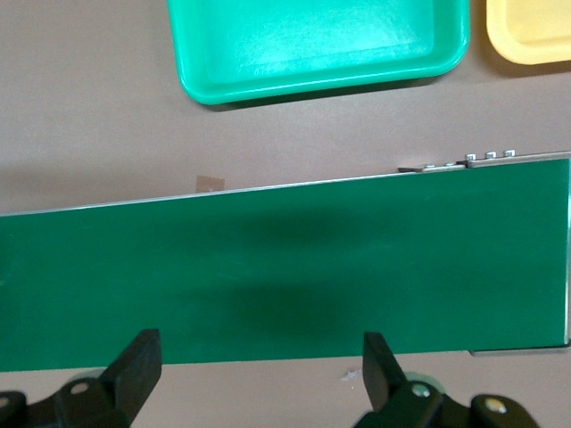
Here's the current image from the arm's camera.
Prompt: Please report the distance between the fingertips and the green tray at (x=244, y=49). In mm, please.
Response: around 270 millimetres

Prompt: Is the fingertip distance to the yellow tray at (x=528, y=30) shorter than 800 millimetres? True or false?
Response: true

